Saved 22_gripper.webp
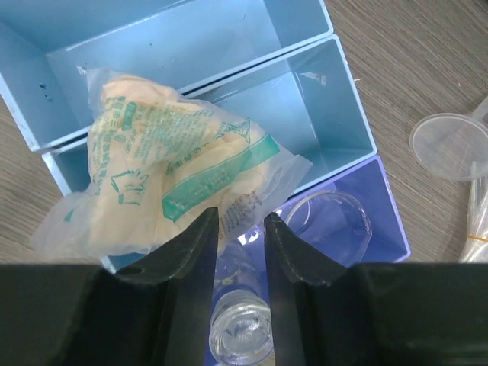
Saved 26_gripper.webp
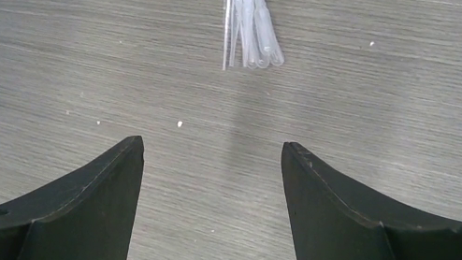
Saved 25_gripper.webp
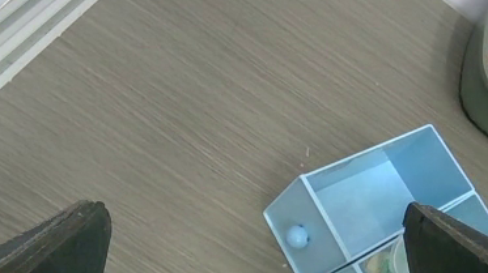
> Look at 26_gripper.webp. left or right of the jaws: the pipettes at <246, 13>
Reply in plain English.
Going by the photo, right.
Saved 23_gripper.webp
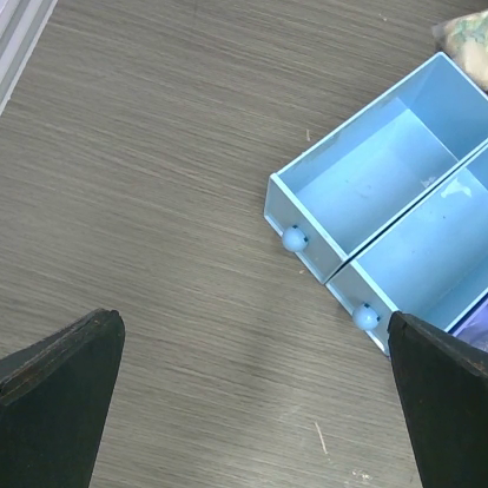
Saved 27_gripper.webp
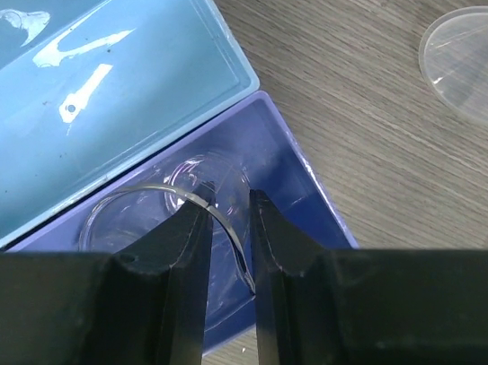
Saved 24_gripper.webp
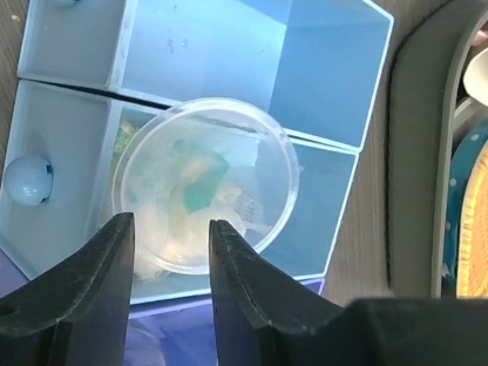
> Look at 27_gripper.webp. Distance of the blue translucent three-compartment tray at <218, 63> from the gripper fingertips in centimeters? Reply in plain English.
About 6.8 cm.
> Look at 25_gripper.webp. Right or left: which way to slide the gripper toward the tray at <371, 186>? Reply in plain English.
Right, that's it.
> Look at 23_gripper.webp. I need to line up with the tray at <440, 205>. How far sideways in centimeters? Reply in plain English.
Something like 15.2 cm right.
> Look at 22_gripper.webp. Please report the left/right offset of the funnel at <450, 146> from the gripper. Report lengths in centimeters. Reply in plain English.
19.4 cm right or so.
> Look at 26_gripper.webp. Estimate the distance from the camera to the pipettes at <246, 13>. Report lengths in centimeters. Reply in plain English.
Its depth is about 28.6 cm.
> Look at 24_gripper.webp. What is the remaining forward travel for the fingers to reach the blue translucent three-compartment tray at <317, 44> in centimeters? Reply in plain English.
Looks like 15.2 cm.
